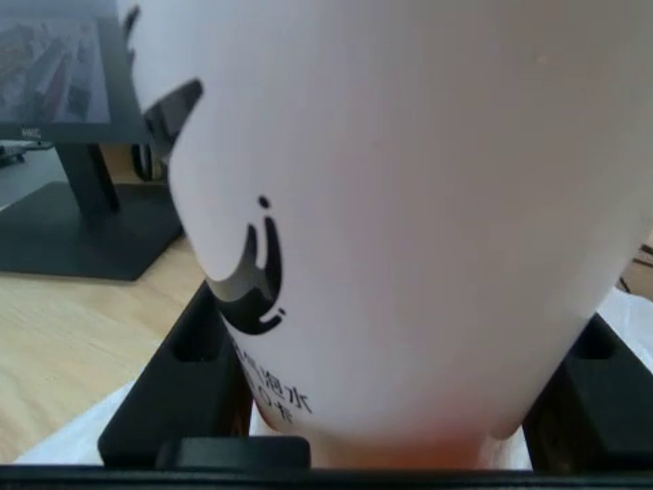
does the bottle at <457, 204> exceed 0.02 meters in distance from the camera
Yes.
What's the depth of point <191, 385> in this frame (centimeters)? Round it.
Its depth is about 8 centimeters.
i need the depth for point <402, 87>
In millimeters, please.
The depth is 41 millimeters.
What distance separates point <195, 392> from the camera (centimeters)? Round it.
Point <195, 392> sits about 7 centimeters away.
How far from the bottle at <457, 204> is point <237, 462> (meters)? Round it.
The distance is about 0.04 meters.
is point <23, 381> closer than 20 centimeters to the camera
No.
